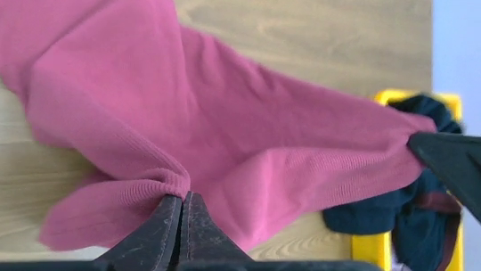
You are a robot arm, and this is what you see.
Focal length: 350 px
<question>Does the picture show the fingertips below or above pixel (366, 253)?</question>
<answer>above</answer>
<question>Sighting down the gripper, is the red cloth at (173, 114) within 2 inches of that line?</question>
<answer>nope</answer>
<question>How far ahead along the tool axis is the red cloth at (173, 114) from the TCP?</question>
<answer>156 millimeters</answer>
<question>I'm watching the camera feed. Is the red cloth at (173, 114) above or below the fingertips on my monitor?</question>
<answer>above</answer>
